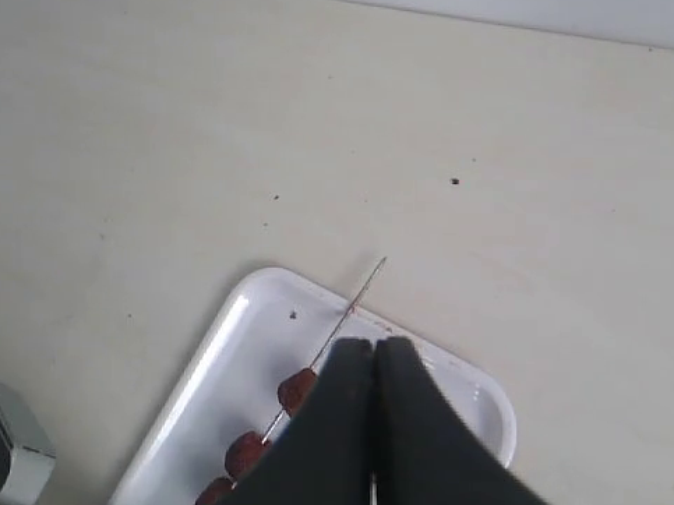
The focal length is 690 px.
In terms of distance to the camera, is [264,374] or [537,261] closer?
[537,261]

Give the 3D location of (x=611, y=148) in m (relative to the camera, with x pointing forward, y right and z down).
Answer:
(0.377, 0.154, -0.058)

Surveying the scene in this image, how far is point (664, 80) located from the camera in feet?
1.23

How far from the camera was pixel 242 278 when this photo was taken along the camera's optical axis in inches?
17.63

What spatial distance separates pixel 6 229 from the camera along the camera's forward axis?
22.14 inches

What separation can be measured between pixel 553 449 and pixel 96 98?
44.4 cm

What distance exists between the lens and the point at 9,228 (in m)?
0.56

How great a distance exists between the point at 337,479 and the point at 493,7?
0.40 metres

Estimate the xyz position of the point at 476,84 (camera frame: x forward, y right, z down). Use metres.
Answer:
(0.426, 0.088, -0.106)

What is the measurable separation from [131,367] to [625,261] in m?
0.31

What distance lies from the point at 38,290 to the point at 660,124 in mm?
436

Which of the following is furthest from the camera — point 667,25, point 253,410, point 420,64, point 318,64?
point 318,64

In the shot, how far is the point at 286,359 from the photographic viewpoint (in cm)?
41.0

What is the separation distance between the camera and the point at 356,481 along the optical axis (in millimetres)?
77

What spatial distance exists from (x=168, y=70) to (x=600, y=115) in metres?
0.34

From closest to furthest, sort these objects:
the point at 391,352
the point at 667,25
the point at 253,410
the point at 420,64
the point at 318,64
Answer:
the point at 391,352 < the point at 667,25 < the point at 253,410 < the point at 420,64 < the point at 318,64

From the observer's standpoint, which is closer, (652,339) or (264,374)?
(652,339)

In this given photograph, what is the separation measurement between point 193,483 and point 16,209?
0.29m

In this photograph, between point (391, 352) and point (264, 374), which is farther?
point (264, 374)

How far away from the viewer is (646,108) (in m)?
0.38

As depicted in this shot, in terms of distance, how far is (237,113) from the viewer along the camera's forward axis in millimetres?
500

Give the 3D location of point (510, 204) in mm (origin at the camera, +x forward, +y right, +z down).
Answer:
(391, 99, -28)

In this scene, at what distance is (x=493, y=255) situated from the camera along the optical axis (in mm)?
384
